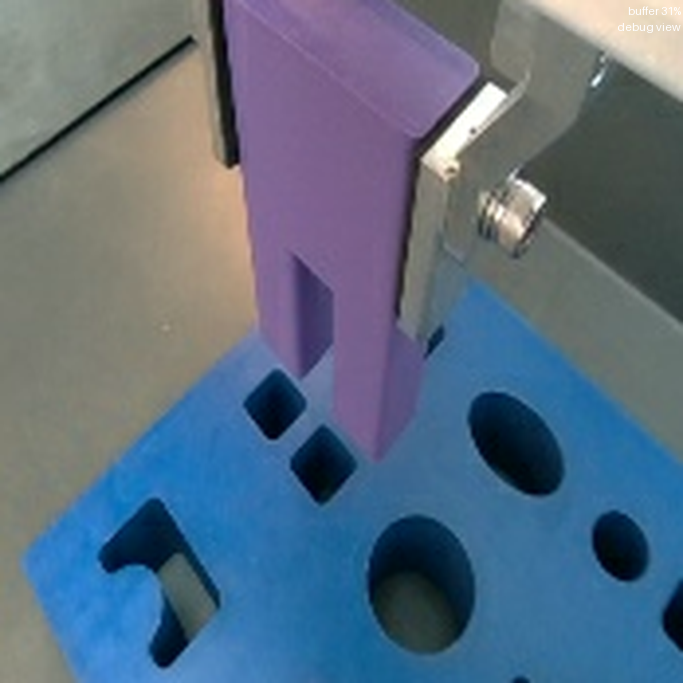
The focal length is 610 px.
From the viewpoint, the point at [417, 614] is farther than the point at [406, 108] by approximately 18.0 cm.
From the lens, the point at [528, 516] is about 25.8 cm away.
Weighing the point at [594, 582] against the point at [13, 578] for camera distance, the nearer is the point at [594, 582].
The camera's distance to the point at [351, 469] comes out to 27.7 cm.
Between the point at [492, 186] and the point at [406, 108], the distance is 1.8 cm.
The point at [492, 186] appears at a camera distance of 10.8 cm.
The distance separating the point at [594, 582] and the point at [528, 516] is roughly 3.0 cm.
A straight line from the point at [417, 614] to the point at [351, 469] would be 6.1 cm long.
